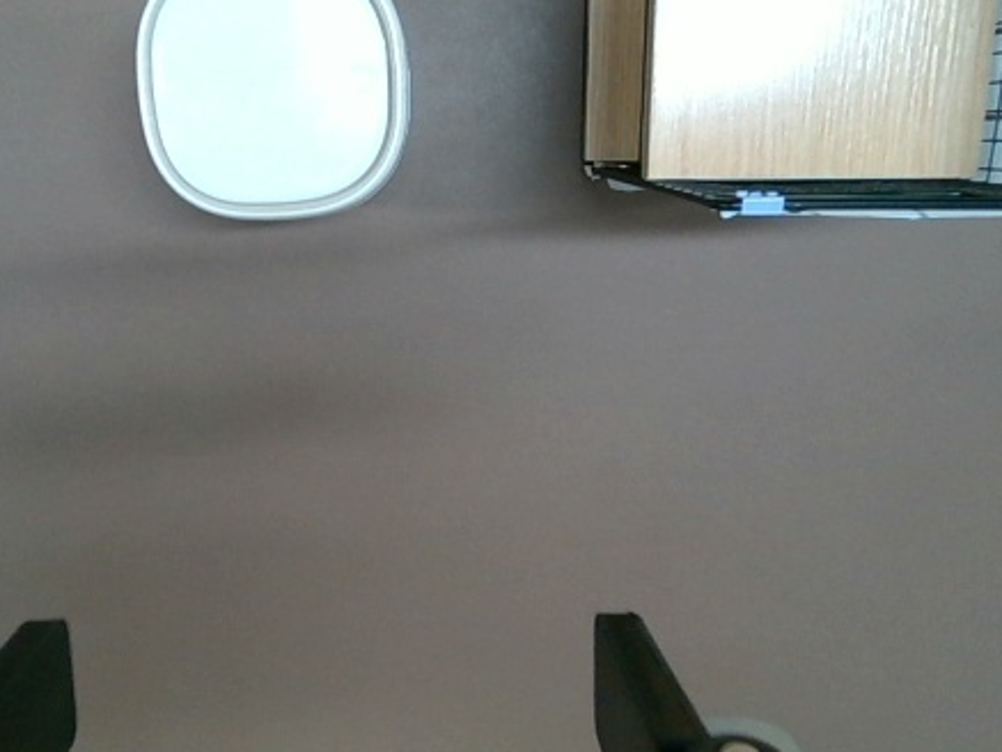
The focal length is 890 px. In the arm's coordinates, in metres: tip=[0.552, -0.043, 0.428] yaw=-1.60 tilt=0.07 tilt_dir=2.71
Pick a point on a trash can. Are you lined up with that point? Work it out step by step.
Trash can: pixel (276, 81)
Going straight down, the gripper lands at: (404, 256)
Error right in the image ≈ -0.057 m
Error up in the image ≈ 0.106 m
Image right, in the arm's axes = (cos(yaw), sin(yaw)) = (cos(-1.60), sin(-1.60)) = (-0.029, -1.000)
Image up, in the arm's axes = (-sin(yaw), cos(yaw)) = (1.000, -0.029)
Move = error right * image right + error up * image up = -0.057 * (-0.029, -1.000) + 0.106 * (1.000, -0.029) = (0.108, 0.054) m
Goal = tip + move = (0.552, -0.043) + (0.108, 0.054) = (0.660, 0.011) m
Distance to move = sqrt(0.108^2 + 0.054^2) = 0.121 m
Lined up (within 0.02 m)? 0.121 >= 0.02, so no
